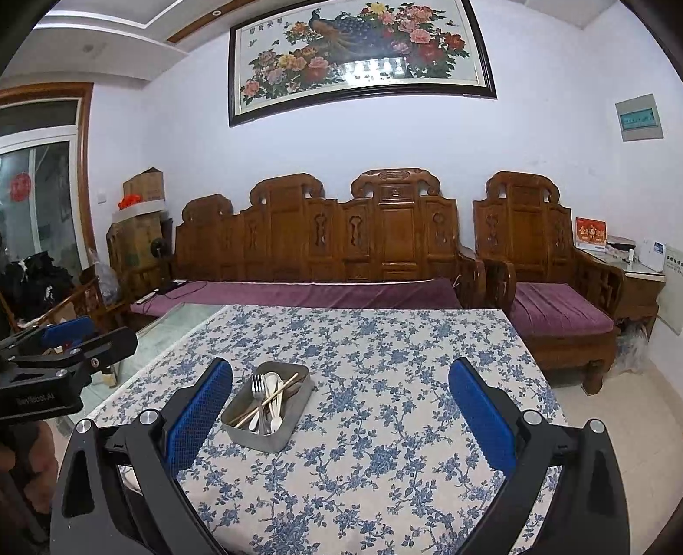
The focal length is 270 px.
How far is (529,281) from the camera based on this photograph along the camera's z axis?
1311 millimetres

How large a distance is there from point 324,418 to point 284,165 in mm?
1574

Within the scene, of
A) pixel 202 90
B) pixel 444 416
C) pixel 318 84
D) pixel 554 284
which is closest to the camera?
pixel 444 416

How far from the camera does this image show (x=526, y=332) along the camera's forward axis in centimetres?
84.6

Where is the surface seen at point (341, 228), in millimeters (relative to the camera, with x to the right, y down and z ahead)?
(1, -293, 1582)

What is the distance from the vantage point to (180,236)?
191.4cm

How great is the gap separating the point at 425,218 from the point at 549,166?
36.47 inches

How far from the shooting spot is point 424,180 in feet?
4.65

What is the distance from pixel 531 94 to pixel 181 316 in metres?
2.31

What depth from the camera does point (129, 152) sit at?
1753 millimetres

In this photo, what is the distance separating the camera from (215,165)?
1.74 m

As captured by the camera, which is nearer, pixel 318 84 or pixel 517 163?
pixel 517 163

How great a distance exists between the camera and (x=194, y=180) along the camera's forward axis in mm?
1827

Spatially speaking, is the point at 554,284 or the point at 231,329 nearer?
the point at 231,329

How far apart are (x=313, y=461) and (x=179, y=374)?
0.46 m

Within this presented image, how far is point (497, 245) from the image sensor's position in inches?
53.46

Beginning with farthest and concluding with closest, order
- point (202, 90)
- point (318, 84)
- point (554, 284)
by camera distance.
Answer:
point (202, 90) → point (318, 84) → point (554, 284)

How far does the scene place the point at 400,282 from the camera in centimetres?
145.2

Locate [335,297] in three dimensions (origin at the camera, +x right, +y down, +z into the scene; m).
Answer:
(-0.032, 0.103, 1.352)

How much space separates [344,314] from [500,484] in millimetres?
710

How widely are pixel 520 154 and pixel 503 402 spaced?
1735 millimetres

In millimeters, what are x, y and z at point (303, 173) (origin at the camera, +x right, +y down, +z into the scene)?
(-239, -658, 1597)
